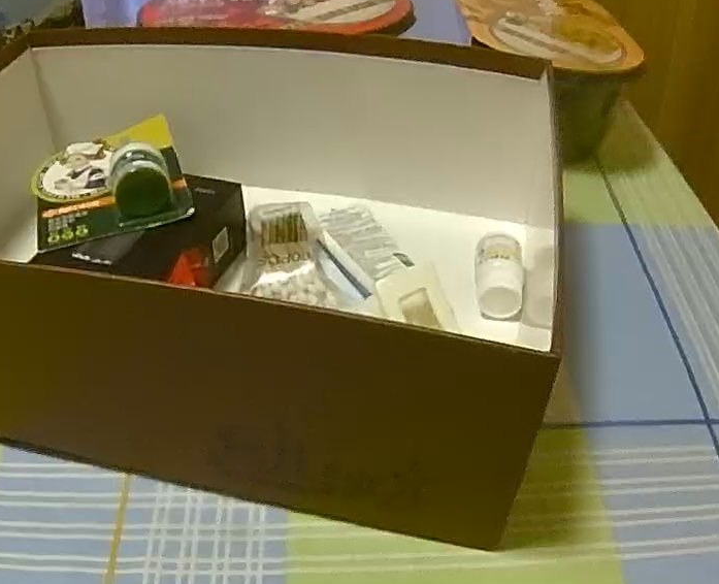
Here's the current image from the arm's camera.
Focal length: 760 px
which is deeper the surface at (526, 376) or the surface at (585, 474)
the surface at (585, 474)
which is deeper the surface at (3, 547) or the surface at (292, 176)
the surface at (292, 176)
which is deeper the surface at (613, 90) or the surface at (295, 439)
the surface at (613, 90)
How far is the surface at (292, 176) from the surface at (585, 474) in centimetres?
27.8 cm
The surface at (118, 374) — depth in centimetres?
30.0 cm
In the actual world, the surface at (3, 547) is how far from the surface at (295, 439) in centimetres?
14.7 cm
